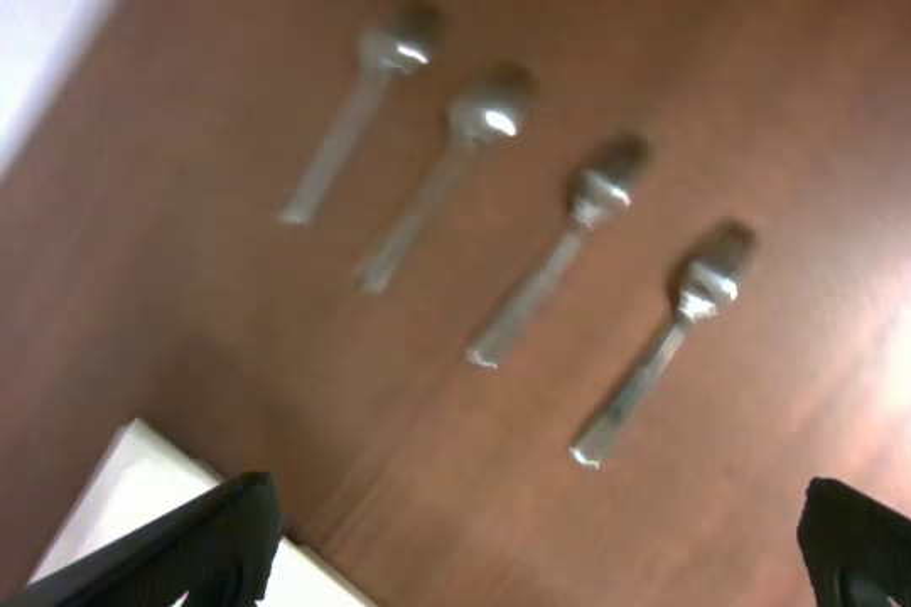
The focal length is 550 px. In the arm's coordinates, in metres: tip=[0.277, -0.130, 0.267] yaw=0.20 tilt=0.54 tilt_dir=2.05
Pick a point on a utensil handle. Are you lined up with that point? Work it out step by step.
Utensil handle: at (591, 449)
Going straight down, the gripper lands at: (602, 389)
Offset right in the picture ≈ -0.007 m
Offset up in the picture ≈ -0.039 m
Picture right, in the arm's axes = (cos(yaw), sin(yaw)) = (cos(0.20), sin(0.20)) = (0.980, 0.199)
Picture up, in the arm's axes = (-sin(yaw), cos(yaw)) = (-0.199, 0.980)
Move = offset right · picture right + offset up · picture up = -0.007 · (0.980, 0.199) + (-0.039) · (-0.199, 0.980) = (0.001, -0.040) m
Goal = tip + move = (0.277, -0.130) + (0.001, -0.040) = (0.278, -0.170) m
Length of the move = √(0.001² + (-0.040)²) = 0.040 m
Lined up (within 0.02 m)? 0.040 ≥ 0.02, so no
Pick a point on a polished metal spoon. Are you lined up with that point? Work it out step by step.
Polished metal spoon: at (711, 277)
Going straight down, the gripper lands at: (602, 389)
Offset right in the picture ≈ 0.071 m
Offset up in the picture ≈ 0.073 m
Picture right, in the arm's axes = (cos(yaw), sin(yaw)) = (cos(0.20), sin(0.20)) = (0.980, 0.199)
Picture up, in the arm's axes = (-sin(yaw), cos(yaw)) = (-0.199, 0.980)
Move = offset right · picture right + offset up · picture up = 0.071 · (0.980, 0.199) + 0.073 · (-0.199, 0.980) = (0.055, 0.086) m
Goal = tip + move = (0.277, -0.130) + (0.055, 0.086) = (0.332, -0.044) m
Length of the move = √(0.055² + 0.086²) = 0.102 m
Lined up (within 0.02 m)? 0.102 ≥ 0.02, so no
